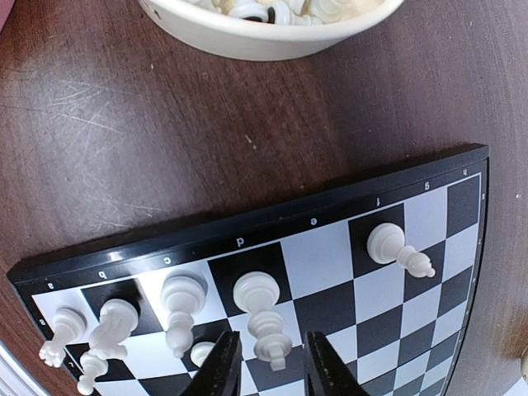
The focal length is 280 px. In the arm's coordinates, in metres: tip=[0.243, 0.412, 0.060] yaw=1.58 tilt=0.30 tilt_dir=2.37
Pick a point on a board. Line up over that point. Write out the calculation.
Board: pixel (394, 325)
Going straight down, the gripper lands at: (272, 345)
Offset right in the picture ≈ 0.082 m
Offset up in the picture ≈ -0.036 m (measured parallel to the ground, though from here the point appears above the landing spot)
Picture right, in the arm's axes = (cos(yaw), sin(yaw)) = (cos(1.58), sin(1.58)) = (-0.009, 1.000)
Picture up, in the arm's axes = (-sin(yaw), cos(yaw)) = (-1.000, -0.009)
Move = offset right * picture right + offset up * picture up = 0.082 * (-0.009, 1.000) + (-0.036) * (-1.000, -0.009) = (0.035, 0.082) m
Target = tip + move = (0.243, 0.412) + (0.035, 0.082) = (0.278, 0.494) m
Length of the move = sqrt(0.035^2 + 0.082^2) = 0.089 m
Lined up before moving (within 0.02 m)? 0.089 >= 0.02, so no
